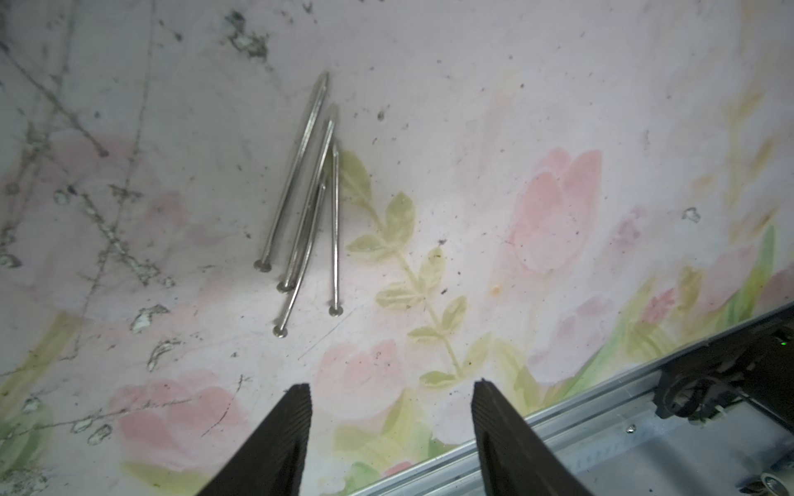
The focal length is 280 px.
Estimate the sideways and vertical offset of the thin dark grey metal nail at (x=285, y=286) from the gripper's line of sight. left: 4.8 centimetres, up: 1.5 centimetres
remaining fingertip advance to the thin dark grey metal nail at (x=285, y=286)? 4.1 centimetres
